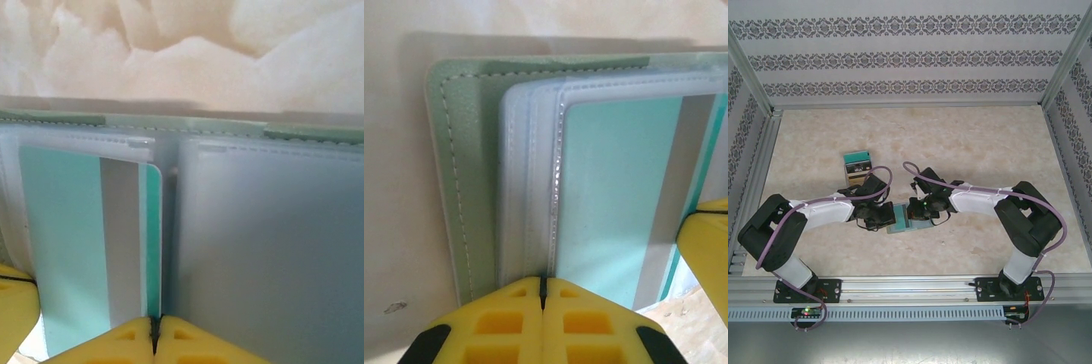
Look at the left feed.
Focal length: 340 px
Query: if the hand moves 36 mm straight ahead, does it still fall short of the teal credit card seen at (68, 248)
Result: no
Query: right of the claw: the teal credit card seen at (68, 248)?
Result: no
